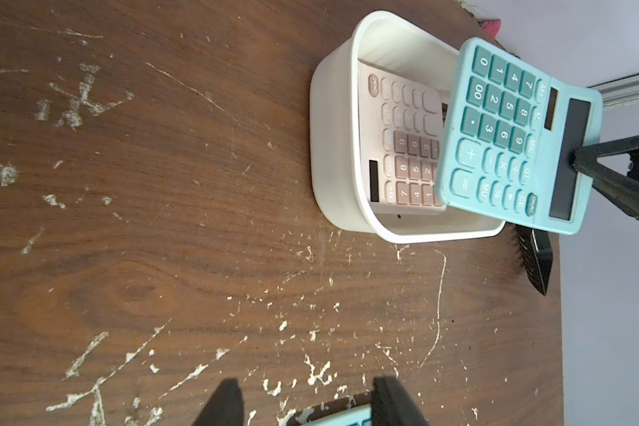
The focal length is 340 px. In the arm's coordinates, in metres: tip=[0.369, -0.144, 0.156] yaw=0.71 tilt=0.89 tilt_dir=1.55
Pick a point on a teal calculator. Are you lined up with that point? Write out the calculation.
Teal calculator: pixel (522, 118)
Where the gripper would land if it went straight down: (303, 395)
Error right in the picture ≈ 0.228 m
Error up in the picture ≈ 0.133 m
Picture right, in the arm's axes = (cos(yaw), sin(yaw)) = (cos(0.71), sin(0.71)) = (0.758, 0.652)
Picture up, in the arm's axes = (-sin(yaw), cos(yaw)) = (-0.652, 0.758)
Move = error right × picture right + error up × picture up = 0.228 × (0.758, 0.652) + 0.133 × (-0.652, 0.758) = (0.086, 0.249) m
New position = tip + move = (0.369, -0.144) + (0.086, 0.249) = (0.455, 0.105) m
Length of the move = √(0.086² + 0.249²) = 0.263 m
Lined up (within 0.02 m)? 0.263 ≥ 0.02, so no
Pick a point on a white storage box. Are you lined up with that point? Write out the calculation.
White storage box: pixel (389, 44)
Where the gripper would land if it went straight down: (303, 395)
Error right in the picture ≈ 0.162 m
Error up in the picture ≈ 0.199 m
Picture right, in the arm's axes = (cos(yaw), sin(yaw)) = (cos(0.71), sin(0.71)) = (0.758, 0.652)
Picture up, in the arm's axes = (-sin(yaw), cos(yaw)) = (-0.652, 0.758)
Move = error right × picture right + error up × picture up = 0.162 × (0.758, 0.652) + 0.199 × (-0.652, 0.758) = (-0.007, 0.256) m
New position = tip + move = (0.369, -0.144) + (-0.007, 0.256) = (0.362, 0.112) m
Length of the move = √((-0.007)² + 0.256²) = 0.256 m
Lined up (within 0.02 m)? 0.256 ≥ 0.02, so no
